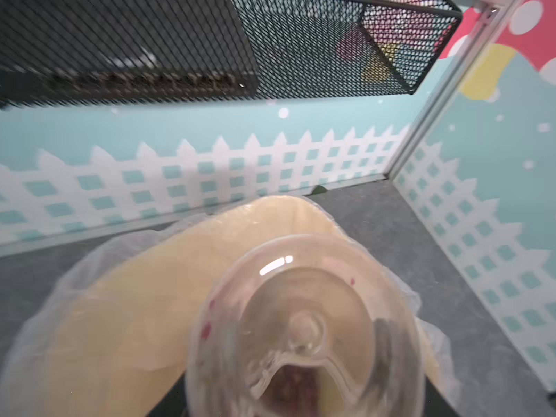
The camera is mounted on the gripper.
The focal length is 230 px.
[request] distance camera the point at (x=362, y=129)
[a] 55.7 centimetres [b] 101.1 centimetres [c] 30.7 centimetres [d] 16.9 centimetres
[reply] a
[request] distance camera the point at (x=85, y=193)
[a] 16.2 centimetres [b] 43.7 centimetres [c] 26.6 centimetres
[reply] b
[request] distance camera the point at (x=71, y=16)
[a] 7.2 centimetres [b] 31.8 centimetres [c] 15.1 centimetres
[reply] c
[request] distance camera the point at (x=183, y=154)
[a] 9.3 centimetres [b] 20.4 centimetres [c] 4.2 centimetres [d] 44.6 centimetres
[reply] d
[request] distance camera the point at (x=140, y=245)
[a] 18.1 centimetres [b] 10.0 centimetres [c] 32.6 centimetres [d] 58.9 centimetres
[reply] a
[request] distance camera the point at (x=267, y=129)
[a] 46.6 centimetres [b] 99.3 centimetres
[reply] a
